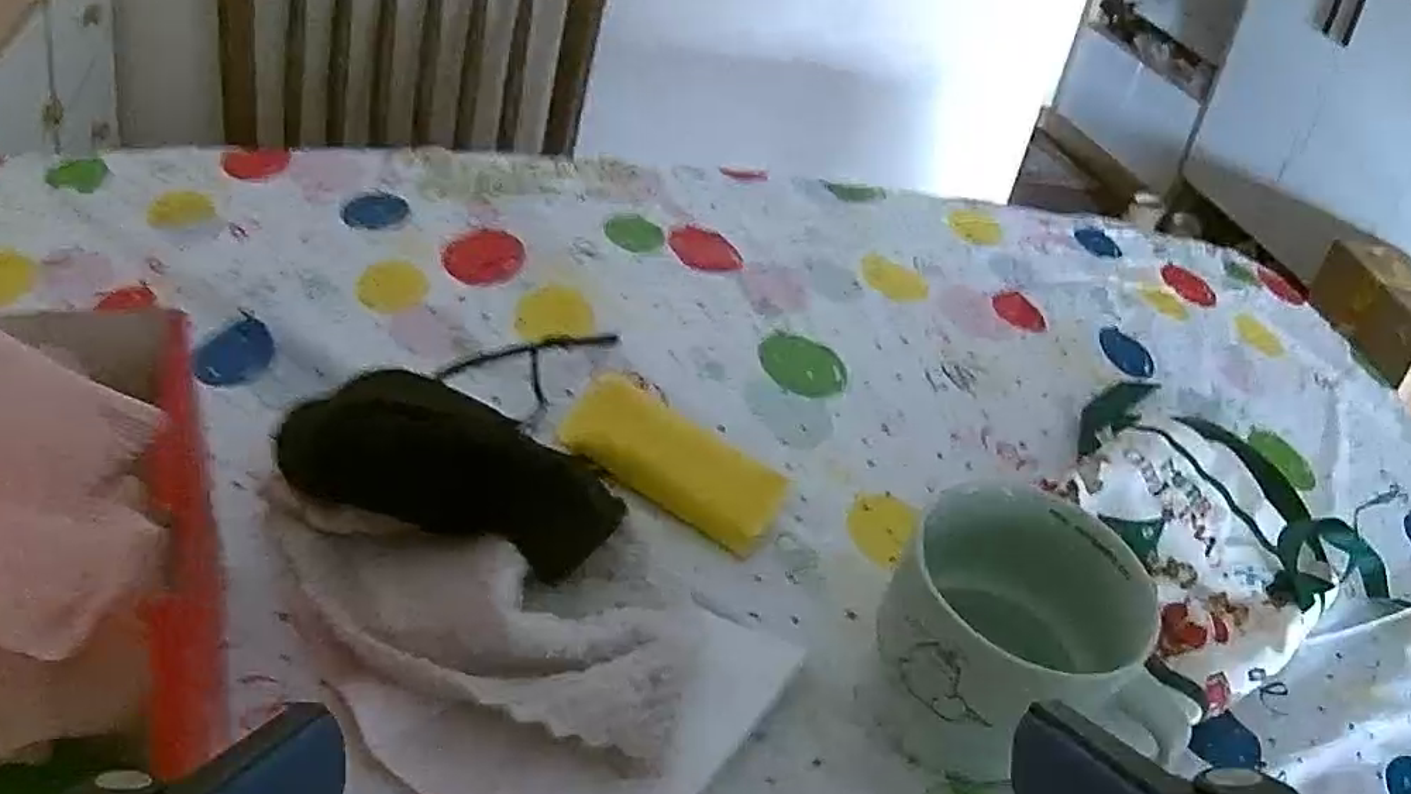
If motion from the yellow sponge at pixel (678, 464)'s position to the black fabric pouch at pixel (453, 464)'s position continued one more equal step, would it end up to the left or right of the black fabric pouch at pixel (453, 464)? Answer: left
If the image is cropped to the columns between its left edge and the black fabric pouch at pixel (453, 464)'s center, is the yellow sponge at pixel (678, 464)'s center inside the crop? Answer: no
